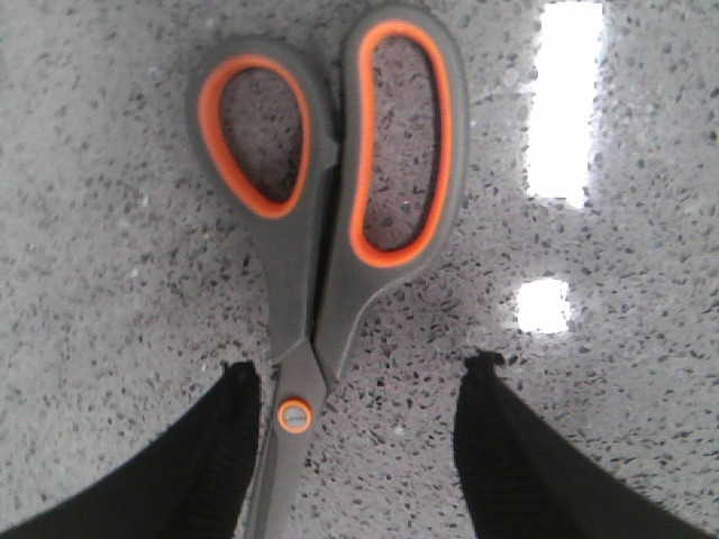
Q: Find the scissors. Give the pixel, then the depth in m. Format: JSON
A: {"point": [325, 225], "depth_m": 0.158}
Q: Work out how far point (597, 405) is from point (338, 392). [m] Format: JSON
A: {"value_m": 0.079}
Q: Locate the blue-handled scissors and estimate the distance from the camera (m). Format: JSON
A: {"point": null, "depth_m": null}
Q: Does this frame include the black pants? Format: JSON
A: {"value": false}
